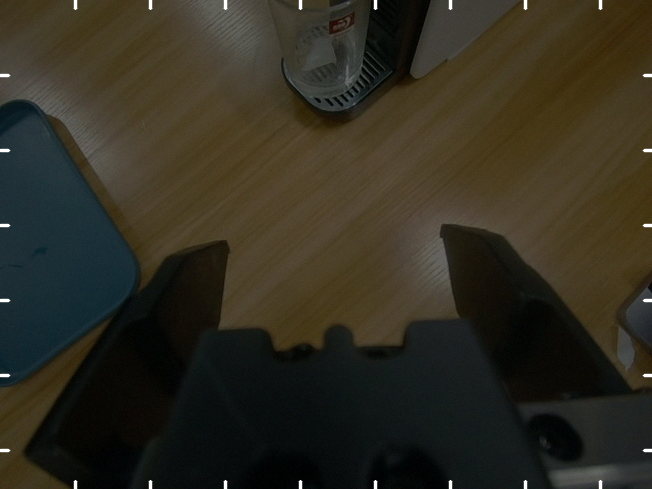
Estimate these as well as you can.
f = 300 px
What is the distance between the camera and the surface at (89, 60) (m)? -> 0.296m
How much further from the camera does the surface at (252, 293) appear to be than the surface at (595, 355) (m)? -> 0.206m
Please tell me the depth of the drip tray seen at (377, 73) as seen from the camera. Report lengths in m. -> 0.263m
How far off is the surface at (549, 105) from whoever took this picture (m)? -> 0.285m
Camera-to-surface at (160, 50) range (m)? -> 0.297m
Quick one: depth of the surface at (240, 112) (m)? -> 0.288m
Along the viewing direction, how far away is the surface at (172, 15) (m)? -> 0.301m
